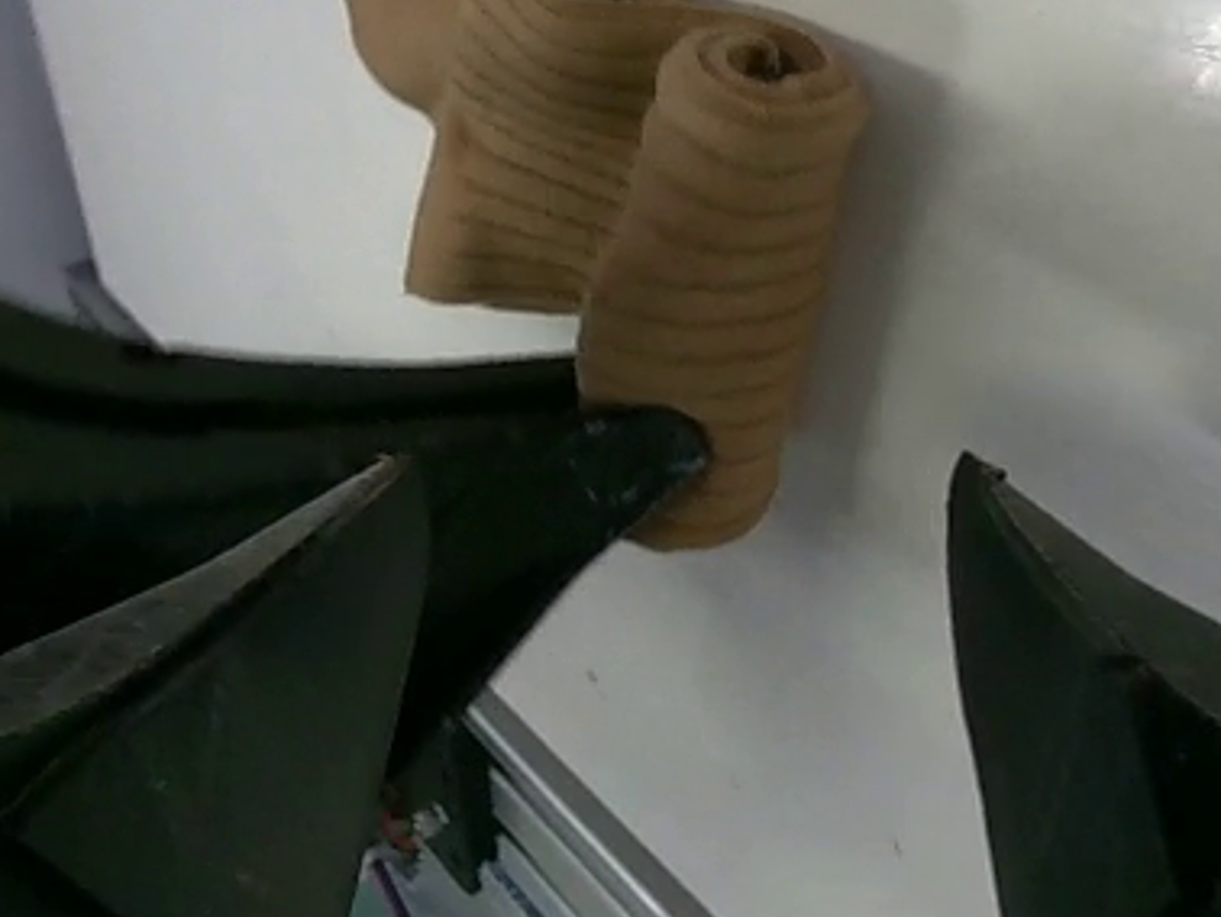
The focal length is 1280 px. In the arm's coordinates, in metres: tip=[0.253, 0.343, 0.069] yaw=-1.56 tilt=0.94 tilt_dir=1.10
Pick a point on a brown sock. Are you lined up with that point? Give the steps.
Brown sock: pixel (583, 101)
Where the gripper would land if lowered vertically: (1002, 347)
Gap right in the picture ~ -0.077 m
Gap up in the picture ~ 0.021 m
Picture right, in the arm's axes = (cos(yaw), sin(yaw)) = (cos(-1.56), sin(-1.56)) = (0.011, -1.000)
Picture up, in the arm's axes = (-sin(yaw), cos(yaw)) = (1.000, 0.011)
Move = gap right * picture right + gap up * picture up = -0.077 * (0.011, -1.000) + 0.021 * (1.000, 0.011) = (0.020, 0.077) m
Target = tip + move = (0.253, 0.343) + (0.020, 0.077) = (0.273, 0.420) m
Length of the move = sqrt(0.020**2 + 0.077**2) = 0.080 m
Lined up (within 0.02 m)? 0.080 >= 0.02, so no
